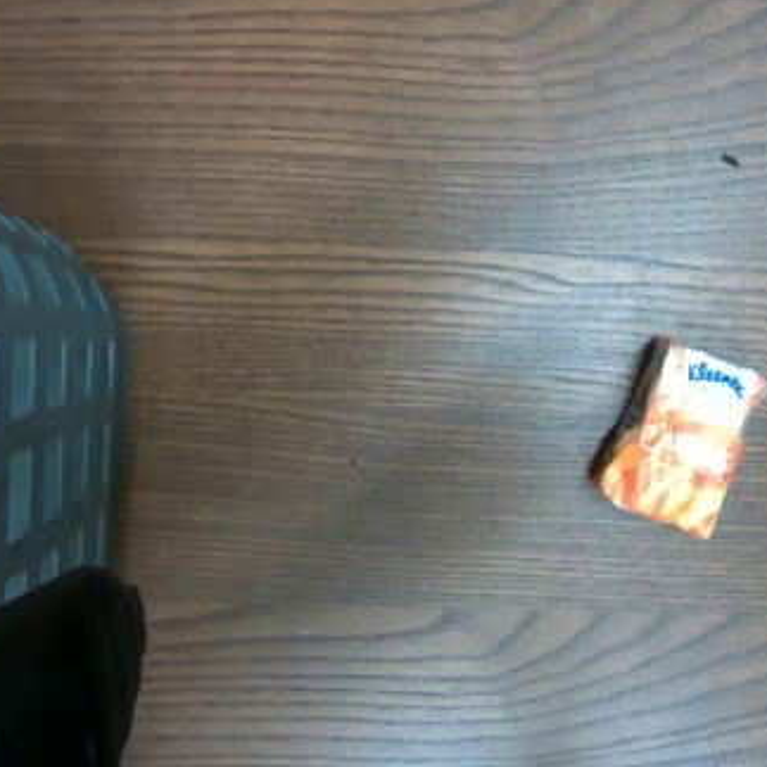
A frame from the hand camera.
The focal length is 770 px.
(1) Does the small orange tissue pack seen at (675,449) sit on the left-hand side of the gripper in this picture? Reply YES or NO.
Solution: NO
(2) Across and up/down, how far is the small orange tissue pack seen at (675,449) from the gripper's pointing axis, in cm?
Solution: right by 7.3 centimeters and down by 11.1 centimeters
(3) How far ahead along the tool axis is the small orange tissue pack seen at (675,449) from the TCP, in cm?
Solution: 20.0 centimeters
